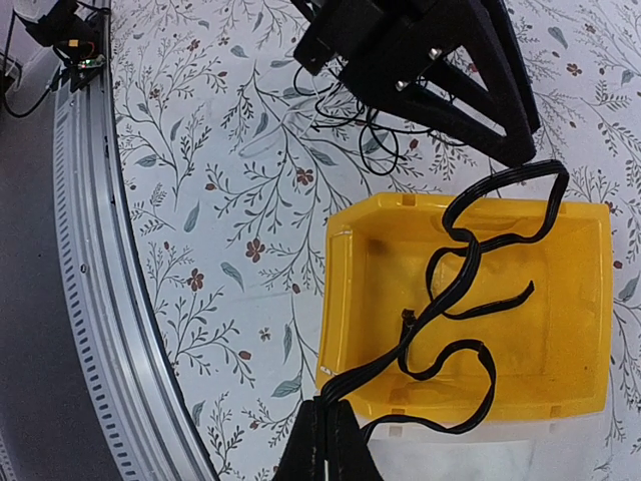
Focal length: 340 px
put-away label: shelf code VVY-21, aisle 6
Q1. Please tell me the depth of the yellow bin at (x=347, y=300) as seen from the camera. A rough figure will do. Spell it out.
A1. twenty-one centimetres

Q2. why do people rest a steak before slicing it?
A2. so it keeps more of its juices.

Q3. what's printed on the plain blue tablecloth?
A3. it's not plain blue, it's white with a floral pattern.

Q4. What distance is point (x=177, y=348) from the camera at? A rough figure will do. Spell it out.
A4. twenty-eight centimetres

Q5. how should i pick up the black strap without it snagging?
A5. grip it near the middle and lift slowly.

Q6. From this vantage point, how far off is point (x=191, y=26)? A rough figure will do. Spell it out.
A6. thirty-seven centimetres

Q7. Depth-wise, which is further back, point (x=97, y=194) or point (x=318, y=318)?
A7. point (x=97, y=194)

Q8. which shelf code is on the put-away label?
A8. VVY-21

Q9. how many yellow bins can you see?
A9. there is one yellow bin.

